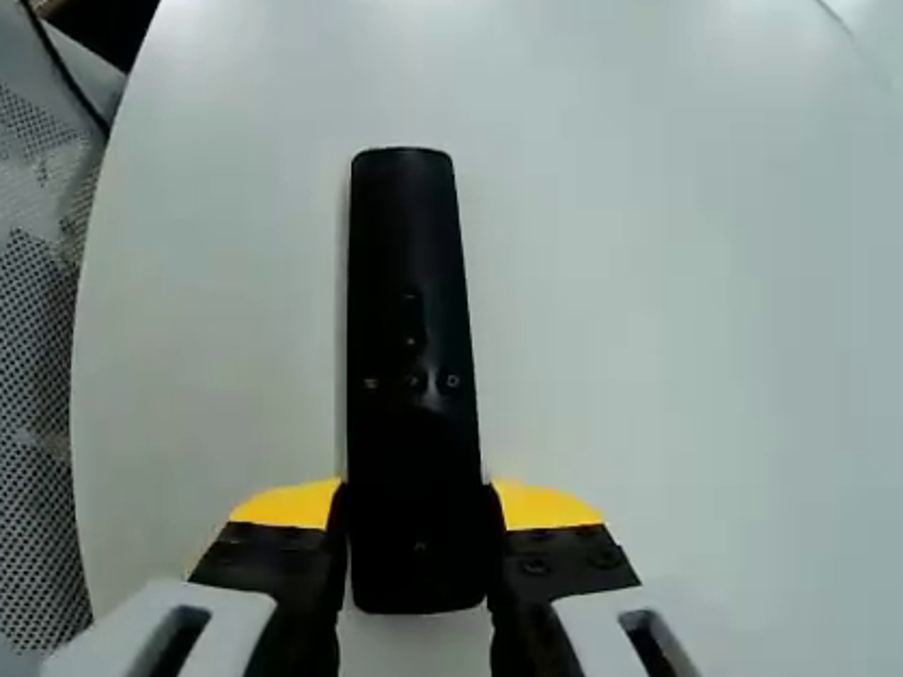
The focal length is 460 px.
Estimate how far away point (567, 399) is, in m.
0.132
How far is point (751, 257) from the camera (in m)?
0.144
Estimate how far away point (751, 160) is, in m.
0.162
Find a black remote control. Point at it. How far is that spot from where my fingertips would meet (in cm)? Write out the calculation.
Where the fingertips would meet: at (453, 462), depth: about 12.8 cm
Black remote control: at (417, 494), depth: about 10.8 cm
Forward = object depth - fingertip depth = 10.8 - 12.8 = -2.0 cm
Right of the fingertips: about -1.1 cm
Down from the fingertips: about 0.1 cm
Straight-line distance = sqrt(forward^2 + right^2 + down^2) = sqrt((-2.0)^2 + (-1.1)^2 + 0.1^2) = 2.3 cm
